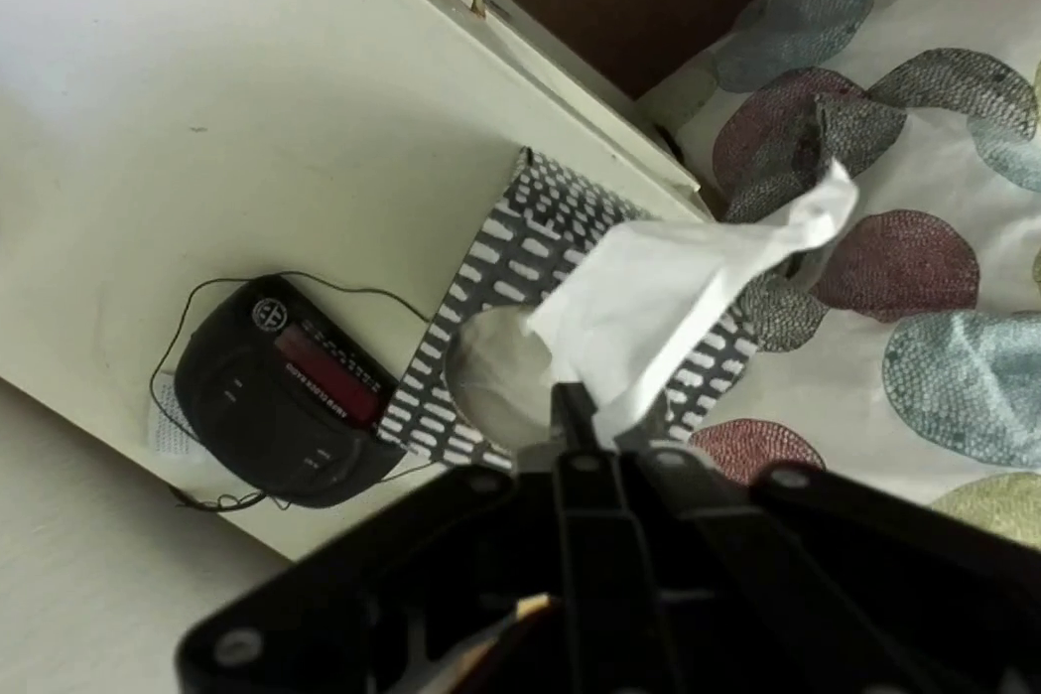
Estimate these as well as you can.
> Would the NumPy slice img[:, :img.shape[1] // 2] include the black clock radio?
Yes
> If the image were flipped top to bottom before planning, on which side, left or right, would the black clock radio appear?
Left
